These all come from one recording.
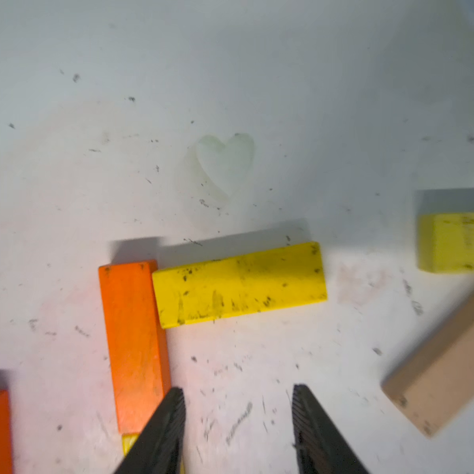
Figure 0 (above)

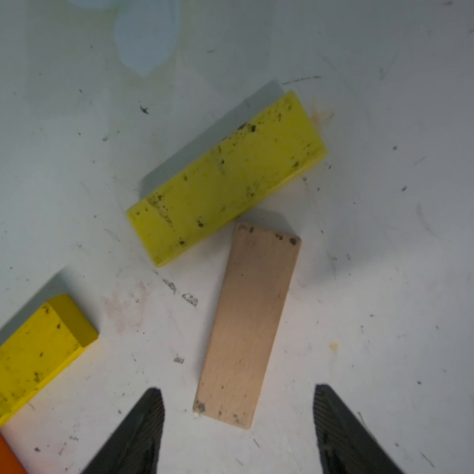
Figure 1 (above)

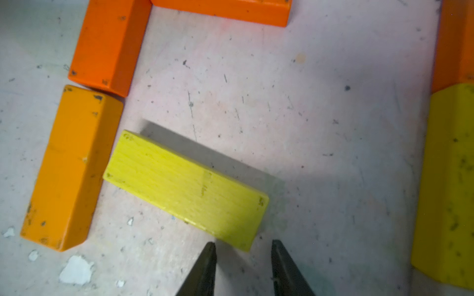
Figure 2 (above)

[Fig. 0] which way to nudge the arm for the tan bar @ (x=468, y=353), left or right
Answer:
Right.
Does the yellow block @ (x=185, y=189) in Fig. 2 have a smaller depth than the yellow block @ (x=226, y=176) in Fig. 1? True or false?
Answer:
True.
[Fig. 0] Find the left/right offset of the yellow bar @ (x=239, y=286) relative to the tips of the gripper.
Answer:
Right: 0.3 centimetres.
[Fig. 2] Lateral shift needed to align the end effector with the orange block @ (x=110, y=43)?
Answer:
Left: 7.7 centimetres.
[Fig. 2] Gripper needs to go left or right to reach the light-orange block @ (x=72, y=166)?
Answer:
Left.
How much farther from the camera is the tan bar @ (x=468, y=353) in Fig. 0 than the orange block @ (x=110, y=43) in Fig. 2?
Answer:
4.1 centimetres.
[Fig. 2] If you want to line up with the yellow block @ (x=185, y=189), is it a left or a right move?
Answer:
Left.
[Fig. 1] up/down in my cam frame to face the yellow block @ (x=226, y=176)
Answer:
Up.
